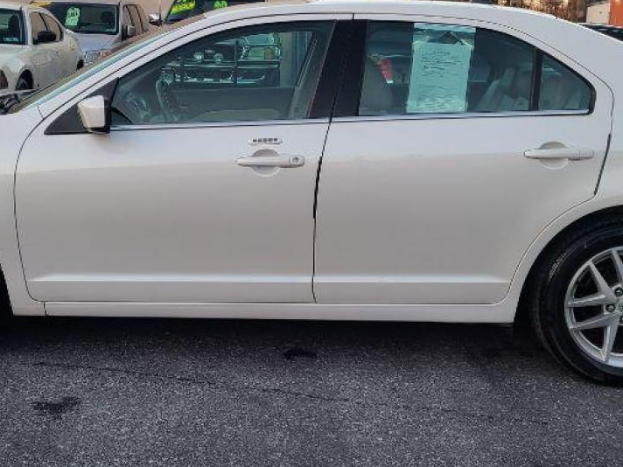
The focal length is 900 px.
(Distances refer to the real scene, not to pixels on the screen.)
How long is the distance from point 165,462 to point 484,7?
7.67 feet

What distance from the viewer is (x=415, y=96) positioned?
383 cm

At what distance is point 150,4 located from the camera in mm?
22797

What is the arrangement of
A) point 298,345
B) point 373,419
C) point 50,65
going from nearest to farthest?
point 373,419 → point 298,345 → point 50,65

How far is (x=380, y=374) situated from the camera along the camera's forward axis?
3.97 meters

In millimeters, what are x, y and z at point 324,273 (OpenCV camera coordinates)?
(50, 164, 3801)

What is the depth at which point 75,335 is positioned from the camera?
14.1 feet

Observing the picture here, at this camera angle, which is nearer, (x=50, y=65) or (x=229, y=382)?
(x=229, y=382)

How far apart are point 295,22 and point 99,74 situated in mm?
894

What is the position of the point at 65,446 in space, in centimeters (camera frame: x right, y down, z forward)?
(-88, 76, 322)

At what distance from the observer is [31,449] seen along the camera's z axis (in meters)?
3.18

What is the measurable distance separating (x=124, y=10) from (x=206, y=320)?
464 inches

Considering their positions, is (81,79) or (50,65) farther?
(50,65)

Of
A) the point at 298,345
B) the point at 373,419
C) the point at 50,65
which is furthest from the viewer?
the point at 50,65

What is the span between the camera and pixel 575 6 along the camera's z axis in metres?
39.2

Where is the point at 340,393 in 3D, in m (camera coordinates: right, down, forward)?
(0.12, 0.66, 3.75)

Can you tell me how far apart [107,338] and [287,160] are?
4.35ft

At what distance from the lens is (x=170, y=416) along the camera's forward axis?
348 cm

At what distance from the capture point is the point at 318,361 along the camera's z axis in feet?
13.4

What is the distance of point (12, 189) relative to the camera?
3680 mm

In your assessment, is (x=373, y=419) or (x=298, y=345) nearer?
(x=373, y=419)

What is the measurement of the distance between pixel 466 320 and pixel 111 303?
1.53 meters
